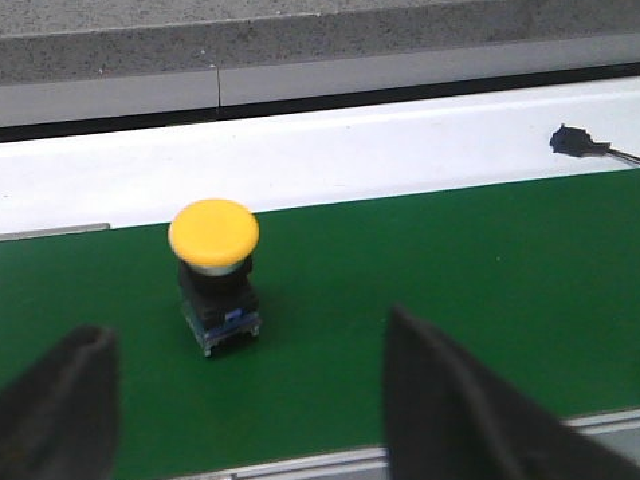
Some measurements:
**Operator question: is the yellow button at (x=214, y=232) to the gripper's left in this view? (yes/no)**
yes

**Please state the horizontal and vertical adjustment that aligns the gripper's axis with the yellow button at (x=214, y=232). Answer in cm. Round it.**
1 to the left / 3 down

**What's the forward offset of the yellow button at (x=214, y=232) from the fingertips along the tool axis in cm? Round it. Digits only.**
16

